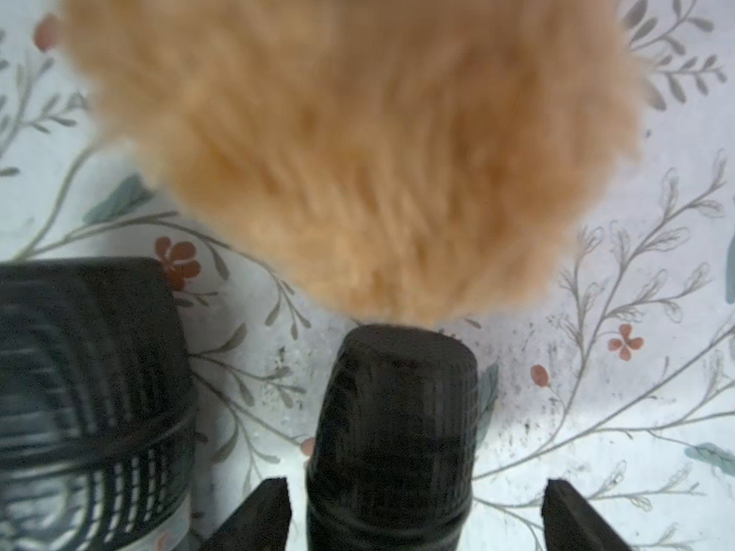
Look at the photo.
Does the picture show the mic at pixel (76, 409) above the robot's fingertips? Yes.
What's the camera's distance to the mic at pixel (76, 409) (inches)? Approx. 3.0 inches.
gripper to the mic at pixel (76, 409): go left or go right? Left.
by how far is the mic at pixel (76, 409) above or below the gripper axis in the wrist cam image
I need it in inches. Up: 1.3 inches.
